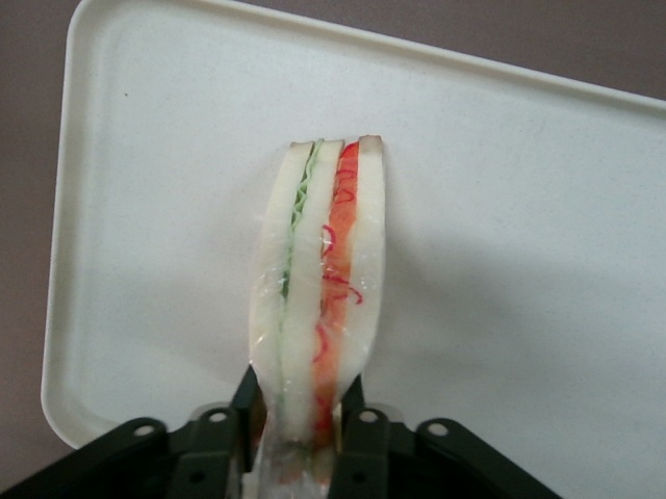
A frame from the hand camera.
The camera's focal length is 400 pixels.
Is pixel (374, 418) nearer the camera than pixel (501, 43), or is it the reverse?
pixel (374, 418)
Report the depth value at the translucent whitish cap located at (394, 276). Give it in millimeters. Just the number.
Translucent whitish cap not visible.
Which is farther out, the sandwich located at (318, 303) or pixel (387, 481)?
sandwich located at (318, 303)
